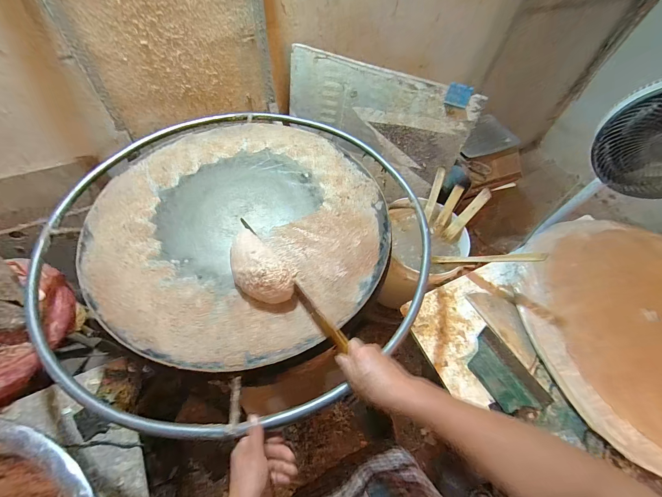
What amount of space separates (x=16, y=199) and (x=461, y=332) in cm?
135.9

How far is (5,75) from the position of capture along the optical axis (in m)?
0.684

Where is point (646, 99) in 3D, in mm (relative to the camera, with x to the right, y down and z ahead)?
(774, -366, 716)

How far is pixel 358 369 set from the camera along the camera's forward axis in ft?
1.415

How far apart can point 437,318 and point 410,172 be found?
0.556m

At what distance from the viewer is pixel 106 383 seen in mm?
627

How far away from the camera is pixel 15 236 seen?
891 mm

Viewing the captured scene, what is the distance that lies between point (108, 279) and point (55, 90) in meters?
0.597

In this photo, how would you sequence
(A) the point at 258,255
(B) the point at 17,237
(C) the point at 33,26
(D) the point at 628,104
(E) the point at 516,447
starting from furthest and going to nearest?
(B) the point at 17,237
(D) the point at 628,104
(C) the point at 33,26
(A) the point at 258,255
(E) the point at 516,447

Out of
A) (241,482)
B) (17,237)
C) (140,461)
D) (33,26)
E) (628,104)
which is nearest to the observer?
(241,482)

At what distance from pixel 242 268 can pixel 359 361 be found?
25.4cm

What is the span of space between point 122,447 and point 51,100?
2.863ft

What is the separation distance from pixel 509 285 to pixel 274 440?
72.1 centimetres

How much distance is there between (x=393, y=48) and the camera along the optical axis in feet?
3.576

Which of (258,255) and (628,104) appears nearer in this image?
(258,255)

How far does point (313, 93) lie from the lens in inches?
38.36

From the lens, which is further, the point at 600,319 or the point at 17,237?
the point at 17,237

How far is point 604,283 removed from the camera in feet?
2.621

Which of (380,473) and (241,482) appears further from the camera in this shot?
(380,473)

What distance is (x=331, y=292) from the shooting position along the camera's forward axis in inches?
22.14

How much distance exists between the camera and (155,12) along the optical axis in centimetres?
70.9

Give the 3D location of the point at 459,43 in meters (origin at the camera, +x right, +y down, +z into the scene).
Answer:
(0.520, -0.830, 1.186)

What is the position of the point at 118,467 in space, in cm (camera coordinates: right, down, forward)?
(-40.9, 42.0, 56.1)
